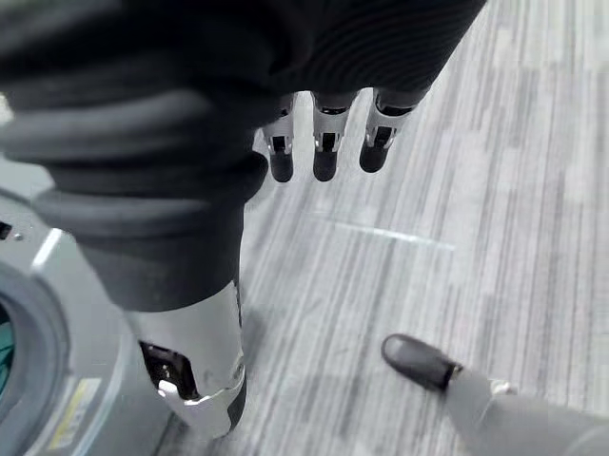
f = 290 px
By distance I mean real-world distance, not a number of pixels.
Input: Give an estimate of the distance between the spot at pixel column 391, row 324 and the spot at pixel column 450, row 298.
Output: Roughly 0.121 meters in a straight line.
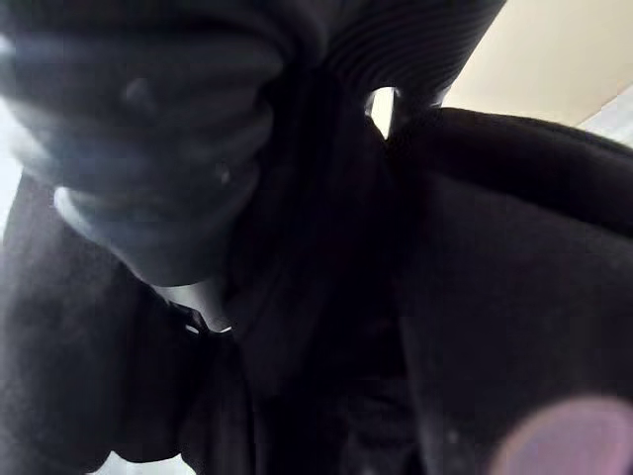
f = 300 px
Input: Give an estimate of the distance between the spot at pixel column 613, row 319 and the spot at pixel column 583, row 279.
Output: Roughly 0.010 meters in a straight line.
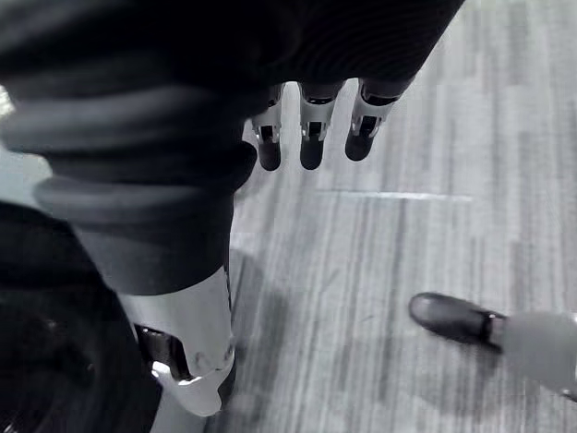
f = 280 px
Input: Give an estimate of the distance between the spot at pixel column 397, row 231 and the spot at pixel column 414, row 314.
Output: Roughly 0.165 meters in a straight line.
